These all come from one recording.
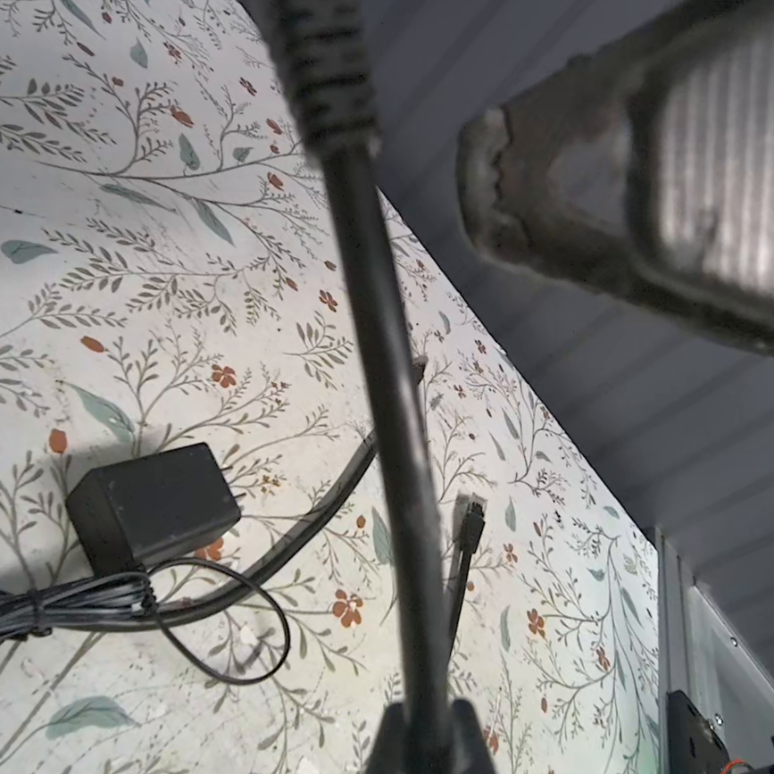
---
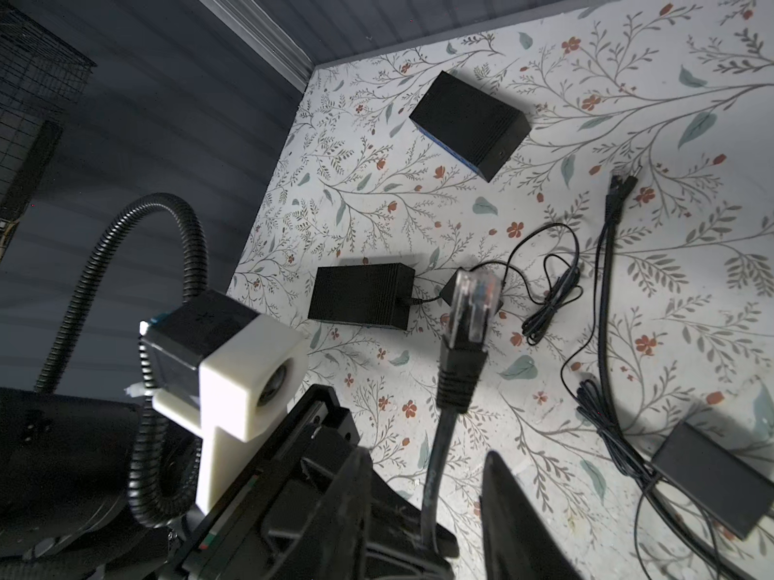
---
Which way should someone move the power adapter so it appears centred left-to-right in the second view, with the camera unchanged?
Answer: left
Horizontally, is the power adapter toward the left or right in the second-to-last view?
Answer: left
